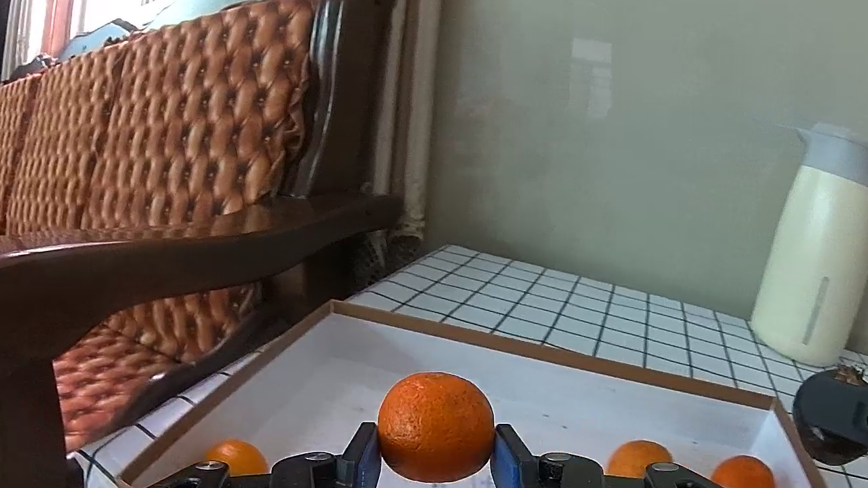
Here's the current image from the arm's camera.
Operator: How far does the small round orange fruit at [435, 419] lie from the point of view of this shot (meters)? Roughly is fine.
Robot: Approx. 0.13 meters
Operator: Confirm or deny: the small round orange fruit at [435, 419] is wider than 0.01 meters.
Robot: Yes
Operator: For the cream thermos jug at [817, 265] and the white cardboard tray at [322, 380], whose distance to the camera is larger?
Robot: The cream thermos jug
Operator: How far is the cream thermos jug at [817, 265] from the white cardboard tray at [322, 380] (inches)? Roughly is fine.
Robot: Approx. 20 inches
